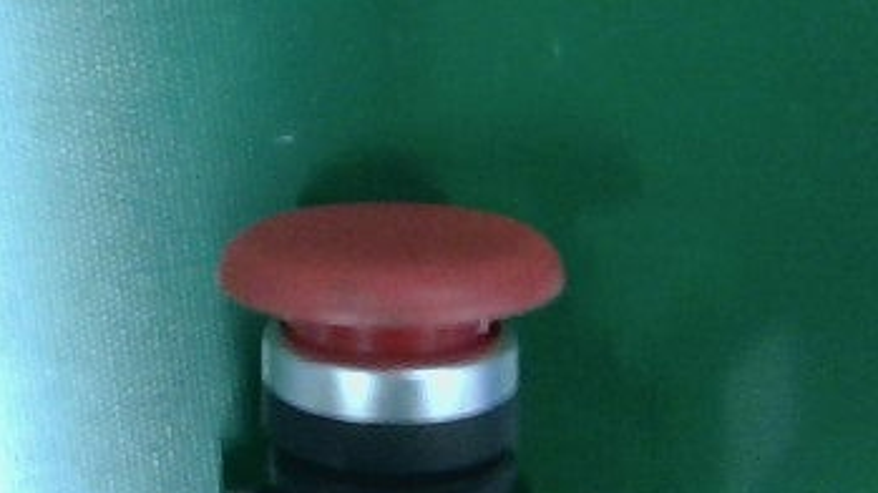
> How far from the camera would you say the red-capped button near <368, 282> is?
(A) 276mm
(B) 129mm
B
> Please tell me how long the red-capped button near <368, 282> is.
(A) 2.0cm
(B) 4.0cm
B
